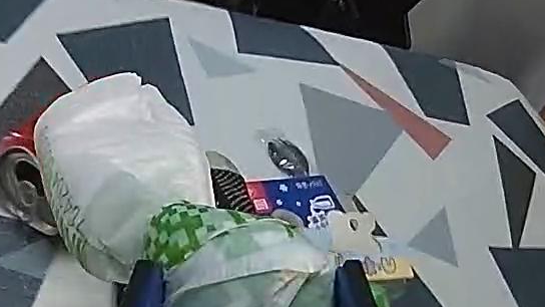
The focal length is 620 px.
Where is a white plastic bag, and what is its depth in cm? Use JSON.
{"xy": [117, 154], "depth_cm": 15.2}
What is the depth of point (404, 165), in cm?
51.5
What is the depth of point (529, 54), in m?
1.26
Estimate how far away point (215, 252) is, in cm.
12.1
